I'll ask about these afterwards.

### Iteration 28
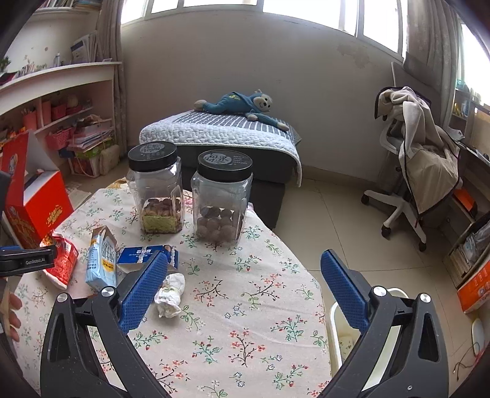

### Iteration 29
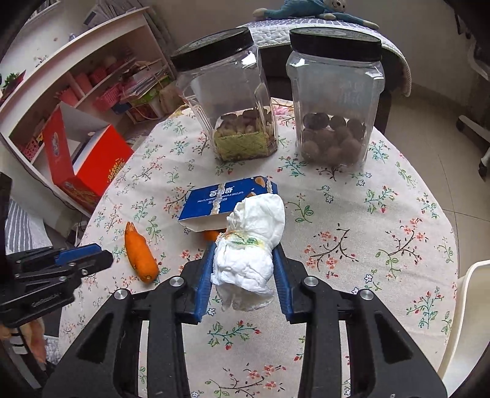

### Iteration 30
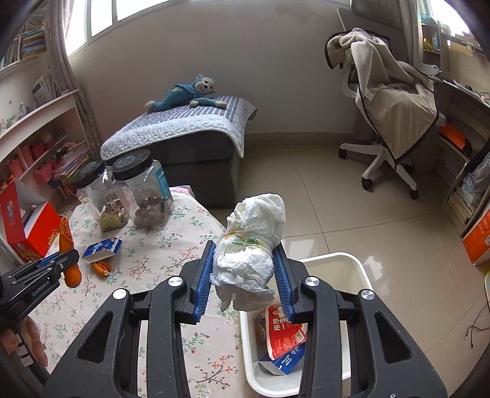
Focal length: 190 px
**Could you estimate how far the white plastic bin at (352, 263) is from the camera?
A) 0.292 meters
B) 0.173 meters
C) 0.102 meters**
A

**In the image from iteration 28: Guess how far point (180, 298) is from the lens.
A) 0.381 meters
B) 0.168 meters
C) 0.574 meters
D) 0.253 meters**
D

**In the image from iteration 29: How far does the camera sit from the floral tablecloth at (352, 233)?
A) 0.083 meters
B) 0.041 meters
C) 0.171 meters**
C

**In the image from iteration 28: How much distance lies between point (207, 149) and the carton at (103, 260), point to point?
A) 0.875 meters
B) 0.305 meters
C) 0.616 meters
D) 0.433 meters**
D

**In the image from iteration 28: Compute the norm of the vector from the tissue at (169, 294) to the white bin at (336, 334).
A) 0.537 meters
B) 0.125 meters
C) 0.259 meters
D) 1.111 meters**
C

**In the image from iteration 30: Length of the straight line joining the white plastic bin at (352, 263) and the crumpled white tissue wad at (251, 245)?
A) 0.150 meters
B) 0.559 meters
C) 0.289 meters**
C

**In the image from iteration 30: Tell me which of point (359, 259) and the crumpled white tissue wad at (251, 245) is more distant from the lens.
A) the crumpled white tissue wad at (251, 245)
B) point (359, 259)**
B

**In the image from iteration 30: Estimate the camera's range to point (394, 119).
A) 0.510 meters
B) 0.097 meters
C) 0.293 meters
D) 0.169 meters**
A

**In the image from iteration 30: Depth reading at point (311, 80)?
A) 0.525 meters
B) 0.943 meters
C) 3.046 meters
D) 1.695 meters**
B

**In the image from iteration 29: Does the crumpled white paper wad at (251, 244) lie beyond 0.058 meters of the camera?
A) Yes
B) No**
A

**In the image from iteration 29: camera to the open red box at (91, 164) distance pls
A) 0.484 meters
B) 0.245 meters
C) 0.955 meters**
A

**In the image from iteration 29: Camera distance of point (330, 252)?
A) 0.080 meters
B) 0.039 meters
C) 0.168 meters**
C

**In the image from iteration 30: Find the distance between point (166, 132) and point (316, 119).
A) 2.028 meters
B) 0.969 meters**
B

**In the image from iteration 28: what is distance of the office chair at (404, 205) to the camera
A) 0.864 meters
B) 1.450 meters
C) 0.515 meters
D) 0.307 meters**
A

